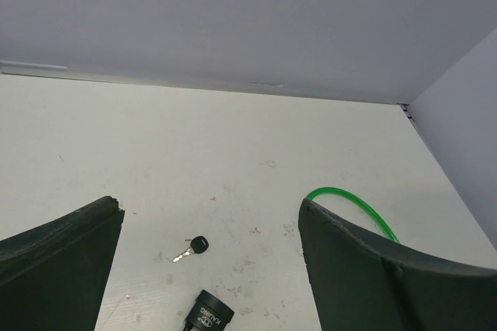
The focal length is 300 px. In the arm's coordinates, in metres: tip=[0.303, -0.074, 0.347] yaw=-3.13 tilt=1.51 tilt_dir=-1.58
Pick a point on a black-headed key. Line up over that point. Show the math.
Black-headed key: pixel (192, 248)
Spot straight below the gripper: (144, 315)
Gap right in the picture ~ 0.061 m
Gap up in the picture ~ 0.102 m
Picture right, in the arm's axes = (cos(yaw), sin(yaw)) = (cos(-3.13), sin(-3.13)) = (-1.000, -0.012)
Picture up, in the arm's axes = (-sin(yaw), cos(yaw)) = (0.012, -1.000)
Move = gap right * picture right + gap up * picture up = 0.061 * (-1.000, -0.012) + 0.102 * (0.012, -1.000) = (-0.060, -0.103) m
Target = tip + move = (0.303, -0.074) + (-0.060, -0.103) = (0.243, -0.177) m
Distance to move = sqrt((-0.060)**2 + (-0.103)**2) = 0.119 m
Already lined up (within 0.02 m)? 0.119 >= 0.02, so no
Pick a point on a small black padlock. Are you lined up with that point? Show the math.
Small black padlock: pixel (208, 316)
Spot straight below the gripper: (144, 315)
Gap right in the picture ~ 0.086 m
Gap up in the picture ~ 0.000 m
Picture right, in the arm's axes = (cos(yaw), sin(yaw)) = (cos(-3.13), sin(-3.13)) = (-1.000, -0.012)
Picture up, in the arm's axes = (-sin(yaw), cos(yaw)) = (0.012, -1.000)
Move = gap right * picture right + gap up * picture up = 0.086 * (-1.000, -0.012) + 0.000 * (0.012, -1.000) = (-0.086, -0.001) m
Target = tip + move = (0.303, -0.074) + (-0.086, -0.001) = (0.217, -0.075) m
Distance to move = sqrt((-0.086)**2 + (-0.001)**2) = 0.086 m
Lined up (within 0.02 m)? 0.086 >= 0.02, so no
